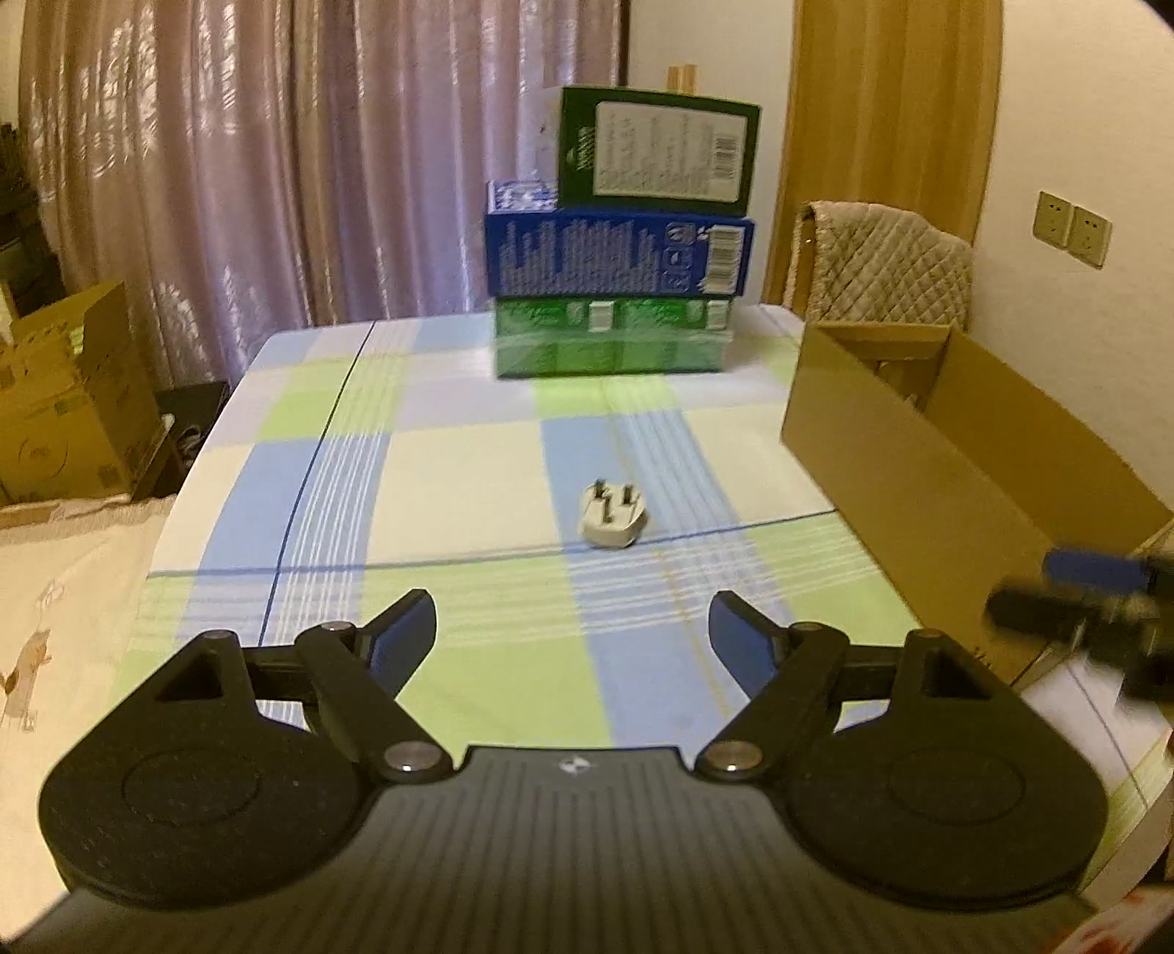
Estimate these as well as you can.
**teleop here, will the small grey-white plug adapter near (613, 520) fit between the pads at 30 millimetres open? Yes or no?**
no

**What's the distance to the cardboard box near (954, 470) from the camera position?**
293 millimetres

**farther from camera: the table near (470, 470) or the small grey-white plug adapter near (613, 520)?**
the table

